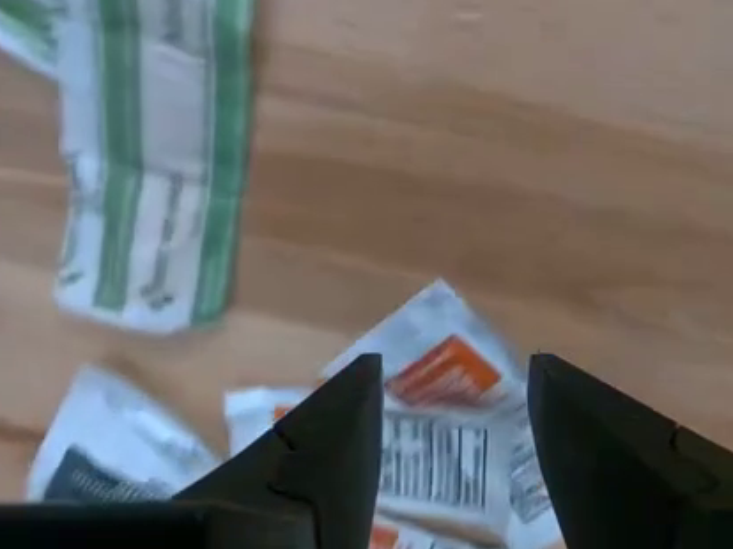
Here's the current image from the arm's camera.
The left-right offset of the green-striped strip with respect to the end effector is 5.9 centimetres to the left.
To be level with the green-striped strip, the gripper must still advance 1.3 centimetres.
